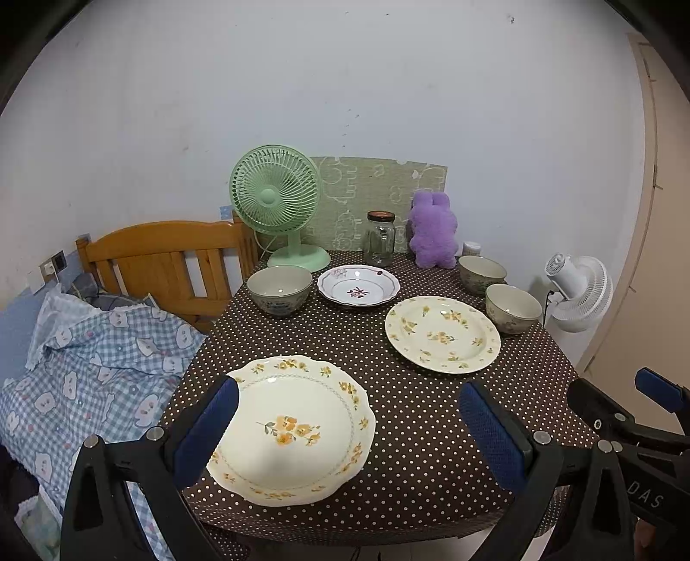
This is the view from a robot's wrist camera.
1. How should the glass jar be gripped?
Gently, around its sides
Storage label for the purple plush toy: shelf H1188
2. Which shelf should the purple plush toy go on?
Shelf H1188
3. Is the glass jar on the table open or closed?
Closed, with a lid on
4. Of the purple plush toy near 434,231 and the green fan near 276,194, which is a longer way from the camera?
purple plush toy
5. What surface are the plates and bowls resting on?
They are on a table covered with a dark brown cloth with white dots.
